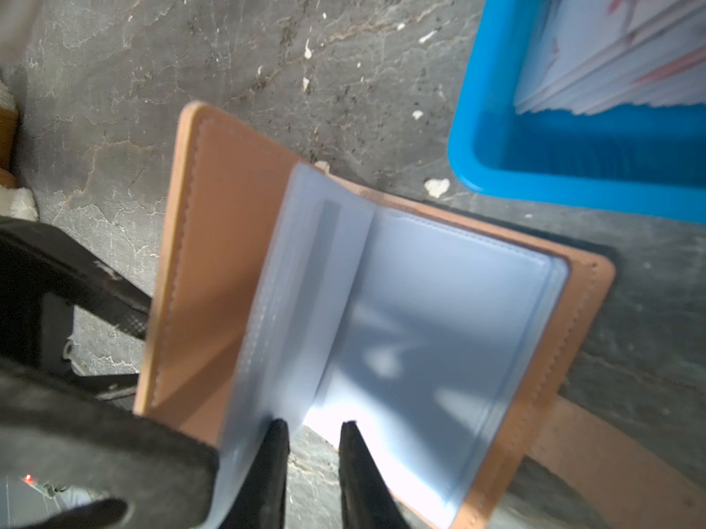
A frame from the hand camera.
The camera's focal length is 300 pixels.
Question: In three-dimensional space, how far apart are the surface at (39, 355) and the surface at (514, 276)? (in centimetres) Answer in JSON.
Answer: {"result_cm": 15.5}

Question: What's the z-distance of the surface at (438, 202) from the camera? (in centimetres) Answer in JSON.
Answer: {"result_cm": 11.6}

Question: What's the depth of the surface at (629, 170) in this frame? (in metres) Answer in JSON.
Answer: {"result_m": 0.094}

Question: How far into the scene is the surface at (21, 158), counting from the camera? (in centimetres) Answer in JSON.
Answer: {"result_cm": 27.2}

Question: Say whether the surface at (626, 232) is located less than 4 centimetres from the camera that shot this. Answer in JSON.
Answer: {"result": false}

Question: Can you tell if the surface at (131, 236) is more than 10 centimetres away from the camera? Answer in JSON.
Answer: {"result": true}

